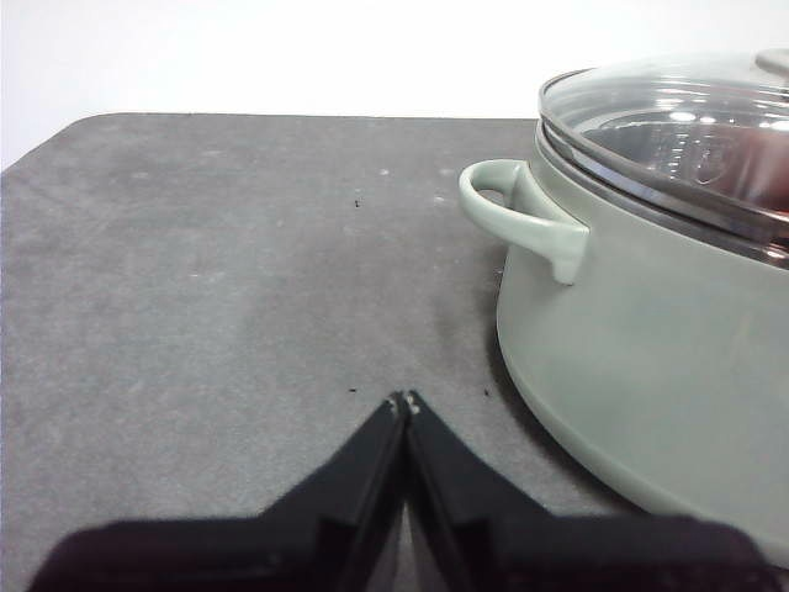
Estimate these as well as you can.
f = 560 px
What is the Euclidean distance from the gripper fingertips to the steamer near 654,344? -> Around 105 millimeters to the steamer near 654,344.
